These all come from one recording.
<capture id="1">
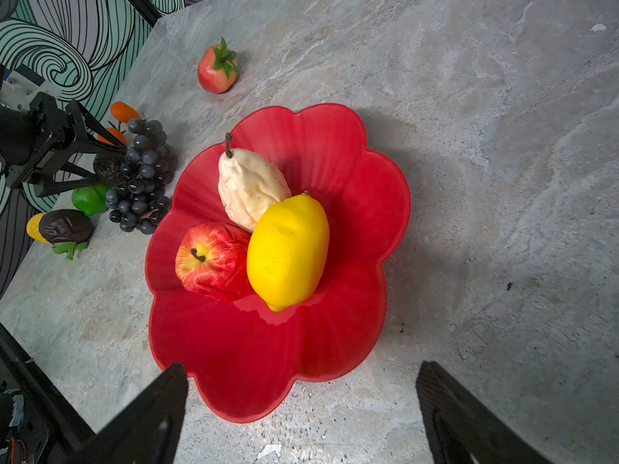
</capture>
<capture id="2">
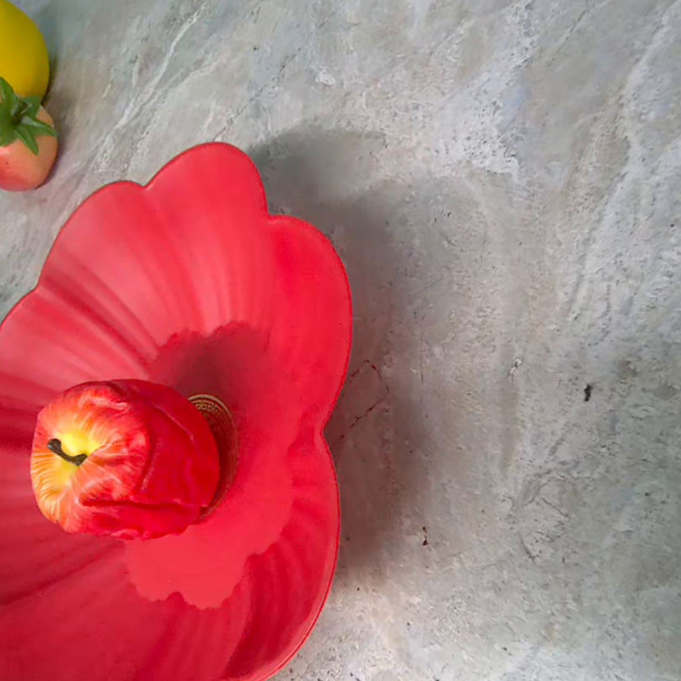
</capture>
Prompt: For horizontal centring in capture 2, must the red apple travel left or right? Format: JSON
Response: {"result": "right"}

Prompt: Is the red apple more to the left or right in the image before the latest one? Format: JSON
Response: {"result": "left"}

